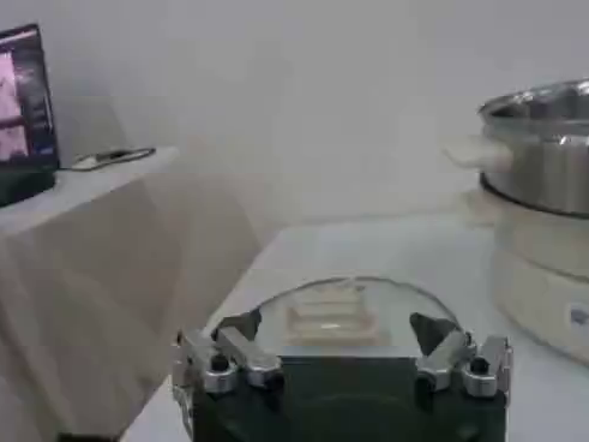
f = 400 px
Operator: What's farther from the viewpoint: point (30,330) or point (131,101)?
Robot: Point (30,330)
Operator: What's the depth of point (311,300) in this frame in millimeters? Roughly is fine.
Robot: Approx. 513 millimetres
Operator: I'd like the distance from the camera to point (556,181). I need it in millimeters. Roughly is fine.
Robot: Approx. 292 millimetres
Operator: How far apart, point to point, are point (556,181) and point (378,344) in millimeters? Roughly is fine.
Robot: Approx. 247 millimetres
Operator: How far away does point (568,191) sit from the point where this was shot in millimeters? Roughly is fine.
Robot: Approx. 286 millimetres
Operator: Give me the depth of point (76,171). I need it in millimeters. Roughly is fine.
Robot: Approx. 685 millimetres
Operator: Depth to point (378,344), please. I need it in millimeters. Roughly is fine.
Robot: Approx. 438 millimetres
